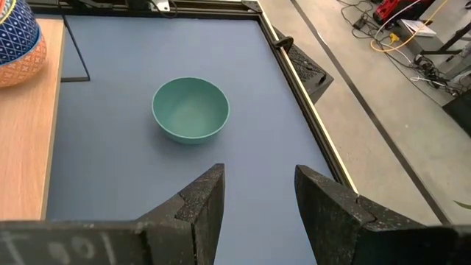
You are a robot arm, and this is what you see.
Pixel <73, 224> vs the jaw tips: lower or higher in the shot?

In the shot, pixel <73, 224> appears lower than the jaw tips.

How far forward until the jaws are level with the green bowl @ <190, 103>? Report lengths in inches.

Around 16.5 in to go.

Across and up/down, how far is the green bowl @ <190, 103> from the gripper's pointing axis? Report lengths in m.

It's 0.118 m to the left and 0.067 m down.

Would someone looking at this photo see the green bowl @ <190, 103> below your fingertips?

No.

